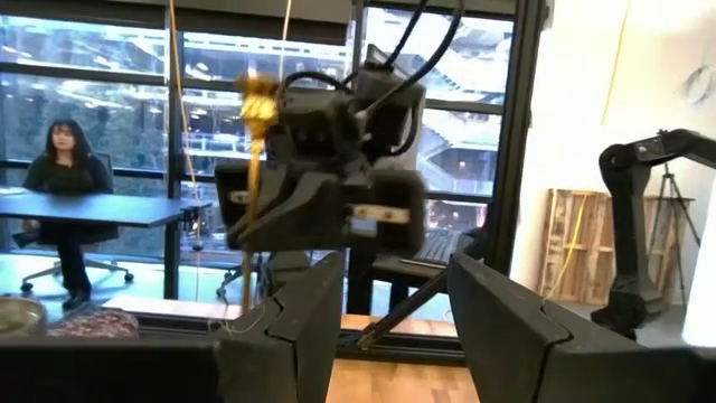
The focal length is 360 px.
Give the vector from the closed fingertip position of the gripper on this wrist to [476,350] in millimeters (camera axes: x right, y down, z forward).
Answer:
(17, 16, -24)

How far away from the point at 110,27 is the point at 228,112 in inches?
47.43

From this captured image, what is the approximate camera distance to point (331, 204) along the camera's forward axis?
0.266 meters

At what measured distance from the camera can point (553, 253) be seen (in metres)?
3.266

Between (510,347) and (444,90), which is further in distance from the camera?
(444,90)

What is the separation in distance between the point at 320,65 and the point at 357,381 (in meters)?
2.965

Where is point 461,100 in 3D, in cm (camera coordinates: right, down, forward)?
(89.3, -93.6, 322.5)

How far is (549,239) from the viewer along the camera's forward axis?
10.656ft

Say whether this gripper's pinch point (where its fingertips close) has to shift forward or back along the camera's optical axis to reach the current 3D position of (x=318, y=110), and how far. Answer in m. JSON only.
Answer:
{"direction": "forward", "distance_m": 0.168}

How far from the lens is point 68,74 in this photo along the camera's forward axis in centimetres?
312.4

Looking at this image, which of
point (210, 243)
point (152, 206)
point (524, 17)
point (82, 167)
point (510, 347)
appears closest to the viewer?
point (510, 347)

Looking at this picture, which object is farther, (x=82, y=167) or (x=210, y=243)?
(x=210, y=243)

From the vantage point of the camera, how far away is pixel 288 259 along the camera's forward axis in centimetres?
61.2

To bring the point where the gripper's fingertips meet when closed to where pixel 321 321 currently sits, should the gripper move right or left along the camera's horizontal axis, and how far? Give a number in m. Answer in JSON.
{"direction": "left", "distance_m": 0.018}

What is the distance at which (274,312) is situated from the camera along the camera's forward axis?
0.221 ft

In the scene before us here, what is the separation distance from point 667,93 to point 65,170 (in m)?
4.348

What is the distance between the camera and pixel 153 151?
3.265m

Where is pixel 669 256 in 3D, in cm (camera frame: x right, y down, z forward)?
(273.8, 46.0, 318.3)

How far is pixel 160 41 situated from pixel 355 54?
1.703 m

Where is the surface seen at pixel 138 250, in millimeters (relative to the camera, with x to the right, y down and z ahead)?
(-1904, 384, 3065)

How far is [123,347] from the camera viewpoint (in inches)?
1.38

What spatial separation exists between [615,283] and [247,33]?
3241 mm

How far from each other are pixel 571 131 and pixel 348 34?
1972 millimetres

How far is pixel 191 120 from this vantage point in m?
3.237

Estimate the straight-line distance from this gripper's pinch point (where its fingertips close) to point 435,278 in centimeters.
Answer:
54.8

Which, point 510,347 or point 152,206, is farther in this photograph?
point 152,206

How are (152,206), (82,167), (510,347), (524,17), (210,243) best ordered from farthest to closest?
(210,243), (82,167), (152,206), (524,17), (510,347)
